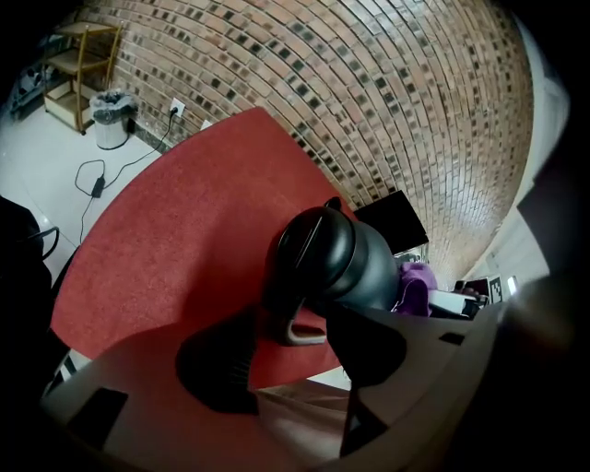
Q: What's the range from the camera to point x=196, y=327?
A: ~9.4 cm
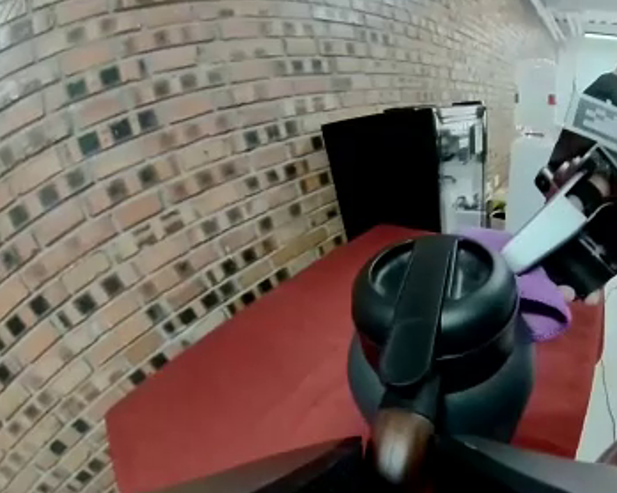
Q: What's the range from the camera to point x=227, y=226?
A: ~78.2 cm
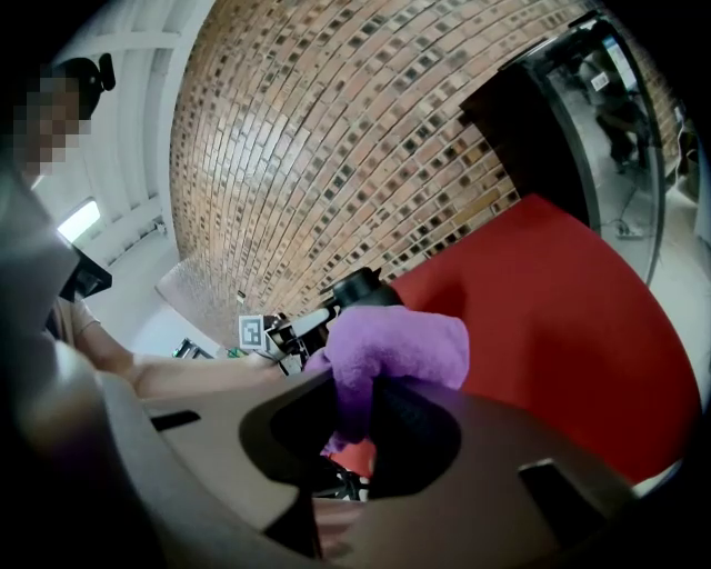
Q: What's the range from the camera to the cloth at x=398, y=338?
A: ~9.4 cm
